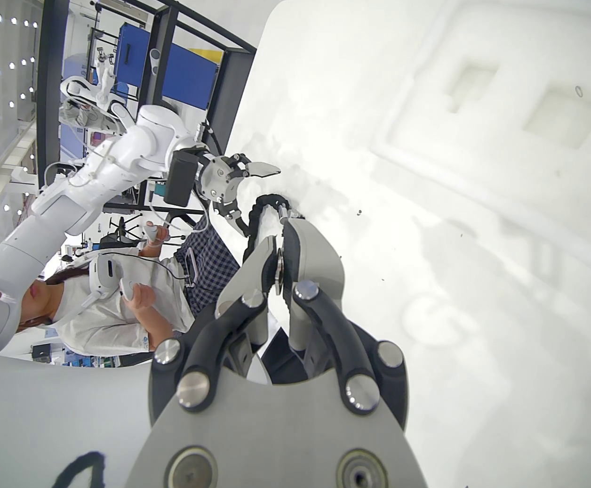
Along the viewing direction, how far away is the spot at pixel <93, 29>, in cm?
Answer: 299.0 cm
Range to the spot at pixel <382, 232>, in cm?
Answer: 32.6 cm
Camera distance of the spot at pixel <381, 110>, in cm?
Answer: 31.8 cm
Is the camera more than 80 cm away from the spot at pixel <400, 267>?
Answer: no
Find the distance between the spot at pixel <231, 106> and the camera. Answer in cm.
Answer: 103.7 cm
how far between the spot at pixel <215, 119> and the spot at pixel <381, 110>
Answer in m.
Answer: 1.123 m
